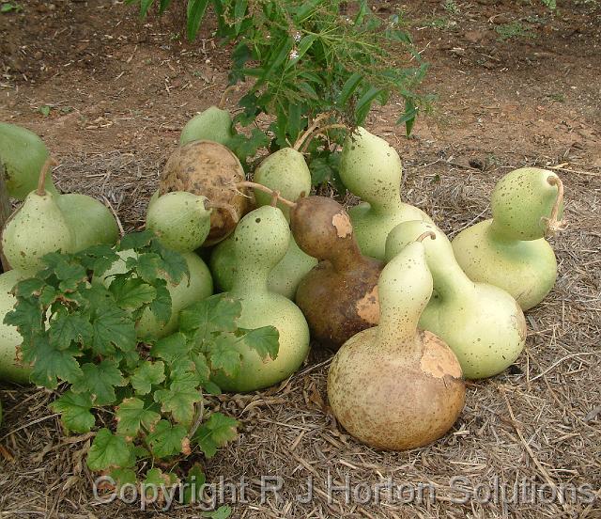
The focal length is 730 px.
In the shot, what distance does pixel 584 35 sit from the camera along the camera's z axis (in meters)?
6.08

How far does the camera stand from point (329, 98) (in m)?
3.01

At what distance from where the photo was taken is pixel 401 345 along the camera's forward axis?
2.34 metres

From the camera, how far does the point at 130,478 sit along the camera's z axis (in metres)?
2.07

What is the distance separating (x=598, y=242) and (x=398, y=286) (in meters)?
1.64

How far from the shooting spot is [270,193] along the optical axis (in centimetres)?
249

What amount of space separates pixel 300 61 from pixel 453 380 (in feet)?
4.19

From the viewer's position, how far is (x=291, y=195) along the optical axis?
2.75m

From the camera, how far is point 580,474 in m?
2.34

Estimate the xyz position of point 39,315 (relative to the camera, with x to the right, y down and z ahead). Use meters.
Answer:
(-0.70, 0.15, 1.96)

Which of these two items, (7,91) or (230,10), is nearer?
(230,10)

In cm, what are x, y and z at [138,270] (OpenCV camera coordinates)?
(-45, 3, 204)

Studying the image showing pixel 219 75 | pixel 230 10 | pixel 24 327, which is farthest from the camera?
pixel 219 75

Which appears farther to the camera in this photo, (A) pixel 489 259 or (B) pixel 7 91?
(B) pixel 7 91

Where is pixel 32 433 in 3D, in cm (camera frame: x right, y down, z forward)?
(-89, 58, 243)

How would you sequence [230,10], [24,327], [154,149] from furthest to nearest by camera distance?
[154,149], [230,10], [24,327]

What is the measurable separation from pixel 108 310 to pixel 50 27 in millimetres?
4664

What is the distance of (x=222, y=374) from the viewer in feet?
8.25

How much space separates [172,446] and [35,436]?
0.65 m

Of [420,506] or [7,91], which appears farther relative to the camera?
[7,91]

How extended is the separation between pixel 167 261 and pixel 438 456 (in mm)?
1074

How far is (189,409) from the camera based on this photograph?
2.00 meters

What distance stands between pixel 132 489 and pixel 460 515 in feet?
3.23
